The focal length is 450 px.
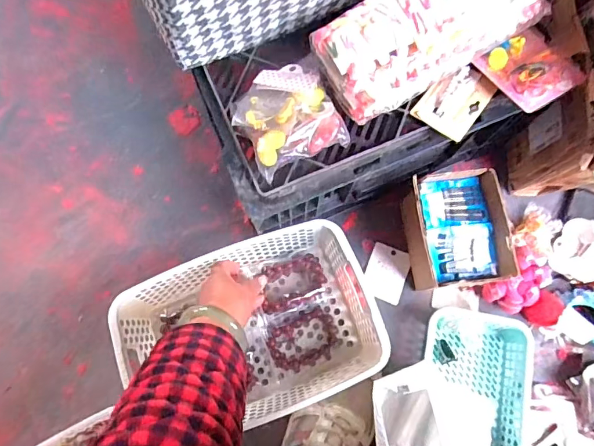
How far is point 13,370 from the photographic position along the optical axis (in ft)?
1.98

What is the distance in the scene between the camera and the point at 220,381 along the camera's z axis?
37.0 centimetres

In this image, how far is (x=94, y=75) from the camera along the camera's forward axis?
2.327 ft

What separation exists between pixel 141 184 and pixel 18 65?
0.28 m

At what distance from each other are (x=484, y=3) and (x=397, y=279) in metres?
0.35

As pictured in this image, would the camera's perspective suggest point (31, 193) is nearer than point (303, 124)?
No

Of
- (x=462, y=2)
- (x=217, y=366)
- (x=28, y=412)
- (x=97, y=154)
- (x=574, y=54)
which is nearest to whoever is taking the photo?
(x=217, y=366)

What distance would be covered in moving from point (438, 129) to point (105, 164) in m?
0.47

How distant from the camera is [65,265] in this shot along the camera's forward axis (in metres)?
0.63

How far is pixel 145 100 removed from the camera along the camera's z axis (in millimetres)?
705

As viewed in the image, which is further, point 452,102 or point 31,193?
point 31,193

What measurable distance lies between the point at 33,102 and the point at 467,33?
618 millimetres

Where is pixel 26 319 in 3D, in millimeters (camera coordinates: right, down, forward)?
(-371, 132, 618)

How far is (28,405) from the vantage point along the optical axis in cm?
59.2

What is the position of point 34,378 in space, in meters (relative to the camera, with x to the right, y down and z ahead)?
(-0.349, 0.207, 0.599)

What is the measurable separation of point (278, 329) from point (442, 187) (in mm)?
281

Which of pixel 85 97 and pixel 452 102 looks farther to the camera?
pixel 85 97

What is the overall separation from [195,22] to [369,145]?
212 millimetres

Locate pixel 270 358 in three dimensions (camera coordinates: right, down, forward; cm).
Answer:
(-3.6, 17.9, 59.9)

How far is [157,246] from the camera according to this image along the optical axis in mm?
630

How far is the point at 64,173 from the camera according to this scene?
0.65 m

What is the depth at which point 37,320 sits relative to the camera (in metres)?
0.62

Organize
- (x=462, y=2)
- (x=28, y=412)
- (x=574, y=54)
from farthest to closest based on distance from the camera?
(x=28, y=412) → (x=574, y=54) → (x=462, y=2)
